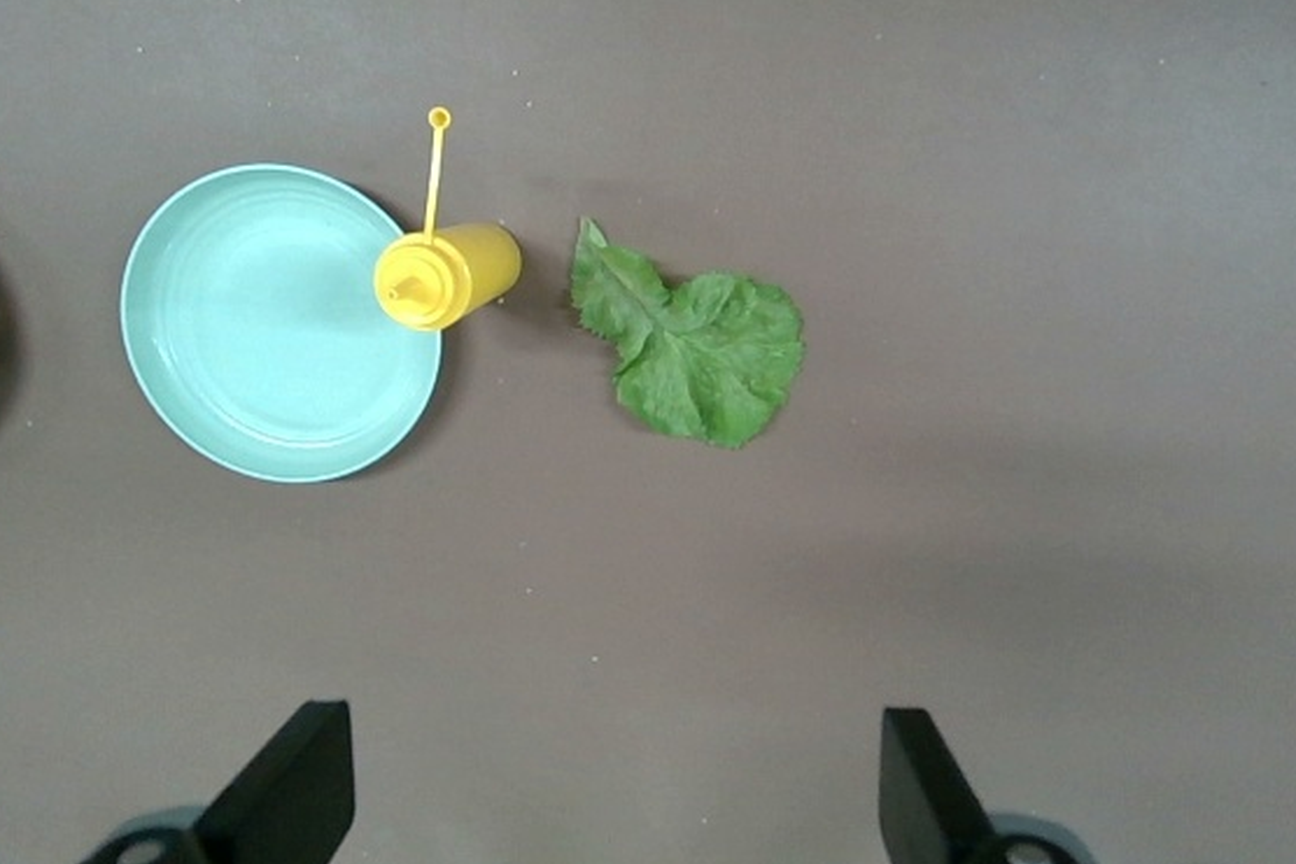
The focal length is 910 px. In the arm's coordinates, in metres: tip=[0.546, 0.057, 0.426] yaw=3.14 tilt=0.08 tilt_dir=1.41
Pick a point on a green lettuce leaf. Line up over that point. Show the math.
Green lettuce leaf: at (707, 348)
Spot straight below the gripper: (668, 369)
Error right in the image ~ 0.025 m
Error up in the image ~ 0.013 m
Image right, in the arm's axes = (cos(yaw), sin(yaw)) = (cos(3.14), sin(3.14)) = (-1.000, 0.002)
Image up, in the arm's axes = (-sin(yaw), cos(yaw)) = (-0.002, -1.000)
Move = error right * image right + error up * image up = 0.025 * (-1.000, 0.002) + 0.013 * (-0.002, -1.000) = (-0.025, -0.013) m
New position = tip + move = (0.546, 0.057) + (-0.025, -0.013) = (0.521, 0.044) m
Distance to move = sqrt((-0.025)**2 + (-0.013)**2) = 0.028 m
Lined up already (within 0.02 m)? 0.028 >= 0.02, so no
